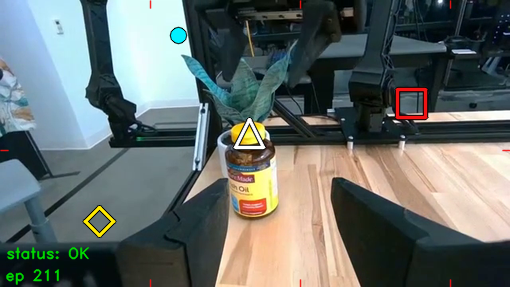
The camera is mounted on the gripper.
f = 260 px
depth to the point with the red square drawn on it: 2.87 meters
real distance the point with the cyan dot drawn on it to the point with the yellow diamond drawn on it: 2.24 meters
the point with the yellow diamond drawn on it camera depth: 1.64 meters
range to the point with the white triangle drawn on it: 0.33 meters
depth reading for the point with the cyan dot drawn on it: 3.01 meters
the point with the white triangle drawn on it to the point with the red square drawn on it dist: 3.09 meters
